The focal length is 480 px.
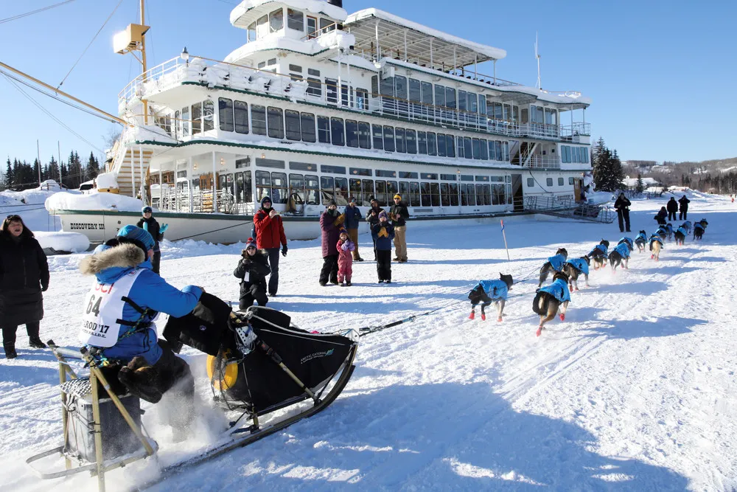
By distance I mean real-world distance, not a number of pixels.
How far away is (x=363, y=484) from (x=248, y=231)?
14.2 meters

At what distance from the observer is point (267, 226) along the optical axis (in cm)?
796

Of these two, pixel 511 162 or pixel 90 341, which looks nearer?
pixel 90 341

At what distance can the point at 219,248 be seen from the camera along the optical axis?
48.1ft

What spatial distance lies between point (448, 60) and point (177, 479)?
2817 centimetres

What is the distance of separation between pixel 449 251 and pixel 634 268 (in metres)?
4.97

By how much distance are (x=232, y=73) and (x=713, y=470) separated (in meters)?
16.8

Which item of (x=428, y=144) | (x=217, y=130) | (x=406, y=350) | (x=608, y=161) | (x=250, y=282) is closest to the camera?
(x=406, y=350)

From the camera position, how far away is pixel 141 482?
2826 millimetres

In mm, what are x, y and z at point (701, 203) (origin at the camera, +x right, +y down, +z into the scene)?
(32265, -4073, 46781)

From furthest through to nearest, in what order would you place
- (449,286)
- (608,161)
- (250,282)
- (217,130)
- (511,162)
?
1. (608,161)
2. (511,162)
3. (217,130)
4. (449,286)
5. (250,282)

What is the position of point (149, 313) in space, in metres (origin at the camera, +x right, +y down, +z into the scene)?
(-1.33, 0.41, 2.94)

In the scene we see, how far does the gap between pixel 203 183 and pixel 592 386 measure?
17.2 metres

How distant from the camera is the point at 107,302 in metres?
2.77

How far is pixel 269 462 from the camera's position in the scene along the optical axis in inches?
120

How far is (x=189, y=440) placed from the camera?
329cm

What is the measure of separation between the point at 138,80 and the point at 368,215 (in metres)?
11.8

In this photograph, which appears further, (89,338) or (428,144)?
(428,144)

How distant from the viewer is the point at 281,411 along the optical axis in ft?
12.3

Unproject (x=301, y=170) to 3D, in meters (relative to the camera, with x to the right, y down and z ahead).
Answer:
(-2.57, -2.93, 18.59)

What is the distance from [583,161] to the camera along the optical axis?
32.0m

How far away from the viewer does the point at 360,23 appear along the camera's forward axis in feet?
70.7

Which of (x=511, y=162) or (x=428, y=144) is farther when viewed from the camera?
(x=511, y=162)
